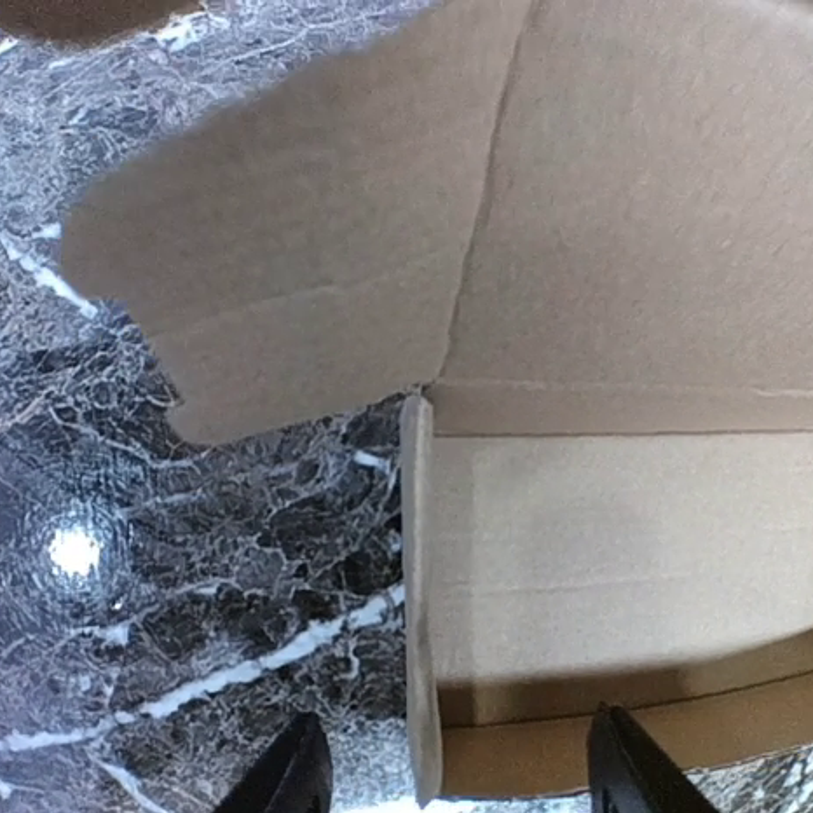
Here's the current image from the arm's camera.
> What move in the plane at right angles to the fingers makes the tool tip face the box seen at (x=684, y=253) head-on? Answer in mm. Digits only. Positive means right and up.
(+31, +77)
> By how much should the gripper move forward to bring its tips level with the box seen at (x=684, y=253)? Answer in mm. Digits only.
18
